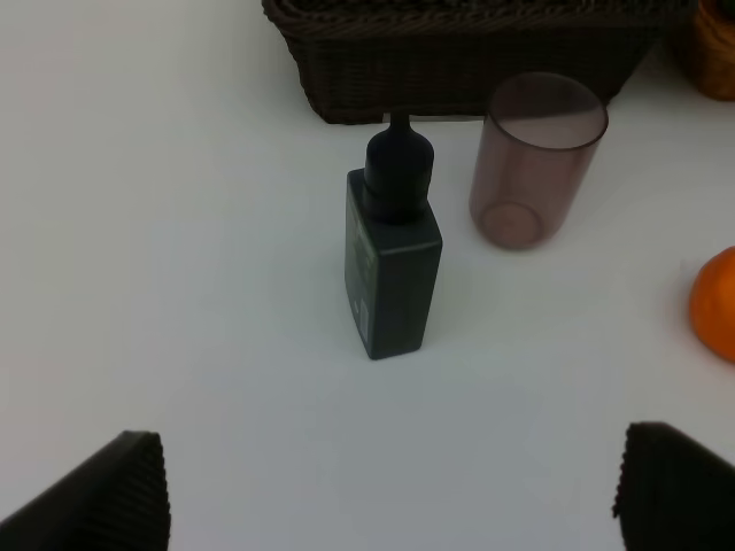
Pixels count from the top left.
From one end to the other, the mauve cup is roughly 0.111 meters.
Taking depth into account, the mauve cup at [544, 126] and the orange at [713, 292] are 0.136 meters apart.
The depth of the brown basket is 0.465 meters.
As far as I can tell, the orange is 0.404 meters from the camera.
In reality, the mauve cup is 0.064 meters wide.
